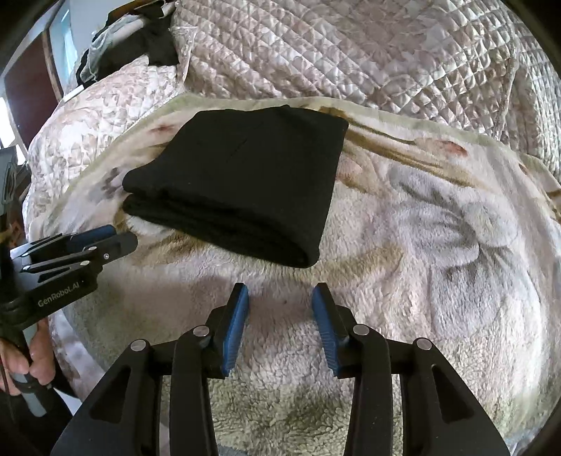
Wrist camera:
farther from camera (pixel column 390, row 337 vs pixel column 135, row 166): pixel column 135, row 166
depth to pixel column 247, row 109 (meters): 0.357
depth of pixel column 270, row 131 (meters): 0.191
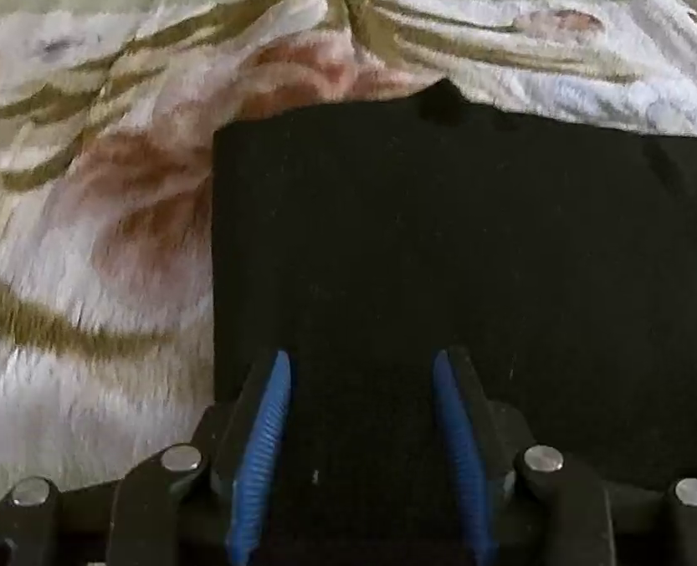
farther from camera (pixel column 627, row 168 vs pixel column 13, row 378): pixel column 627, row 168
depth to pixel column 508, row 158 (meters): 0.206
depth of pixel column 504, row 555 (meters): 0.067
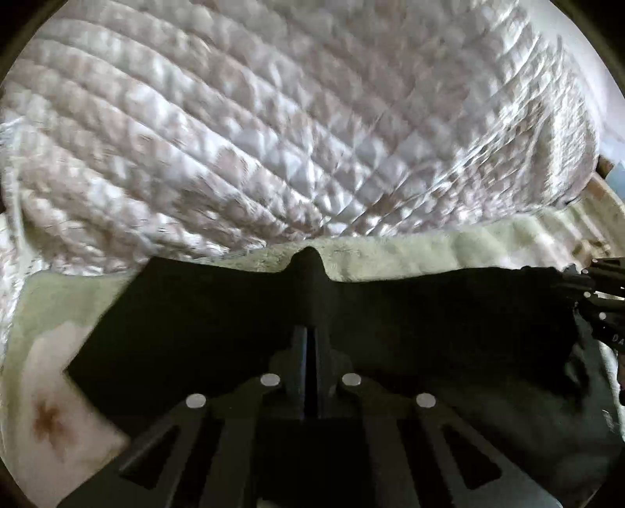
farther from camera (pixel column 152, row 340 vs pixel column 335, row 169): pixel column 335, row 169
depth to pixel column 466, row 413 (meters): 0.117
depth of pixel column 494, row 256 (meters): 0.232
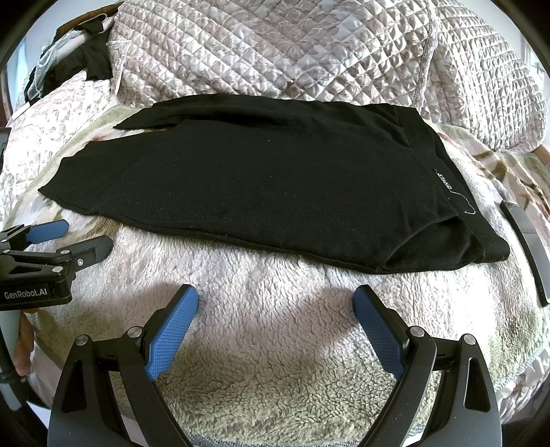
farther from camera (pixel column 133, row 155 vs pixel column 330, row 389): pixel column 133, row 155
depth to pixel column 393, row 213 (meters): 0.138
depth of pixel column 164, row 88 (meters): 0.378
